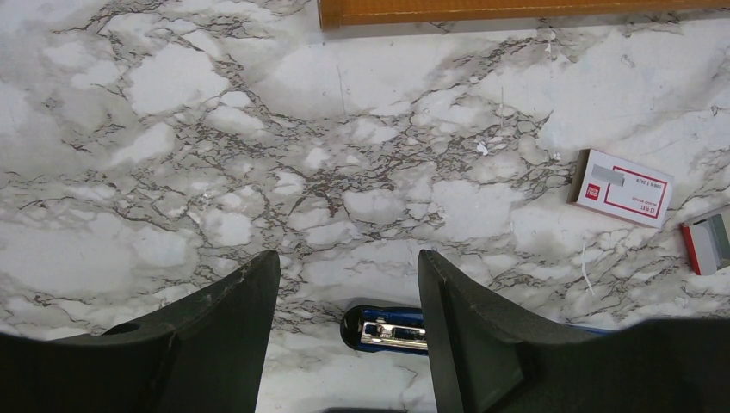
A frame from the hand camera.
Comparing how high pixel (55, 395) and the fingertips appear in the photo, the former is lower.
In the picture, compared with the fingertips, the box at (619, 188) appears higher.
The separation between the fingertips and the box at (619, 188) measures 8.4 inches.
